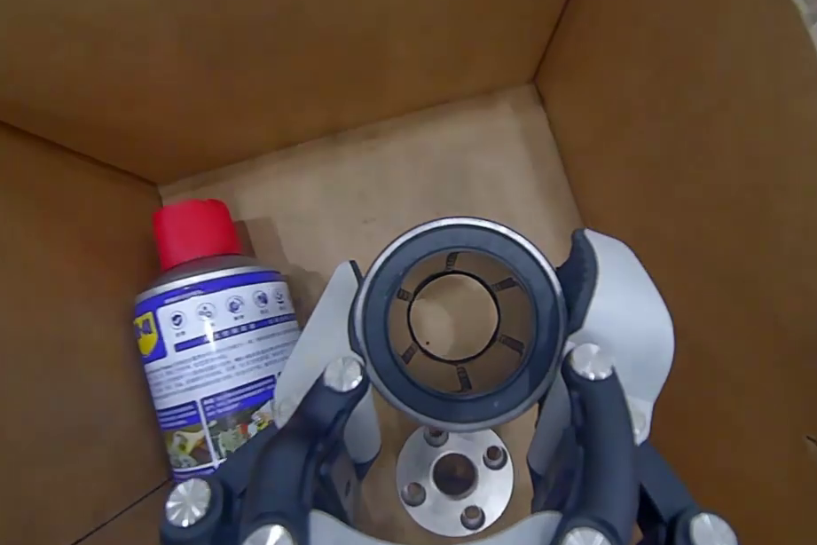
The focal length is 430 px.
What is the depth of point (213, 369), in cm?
16.1
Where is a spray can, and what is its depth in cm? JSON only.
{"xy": [213, 348], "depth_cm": 16.1}
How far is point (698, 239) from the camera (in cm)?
13.7
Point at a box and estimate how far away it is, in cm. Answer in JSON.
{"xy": [692, 169], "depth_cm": 13.0}
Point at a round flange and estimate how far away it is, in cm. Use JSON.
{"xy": [452, 481], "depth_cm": 20.0}
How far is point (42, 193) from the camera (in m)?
0.152
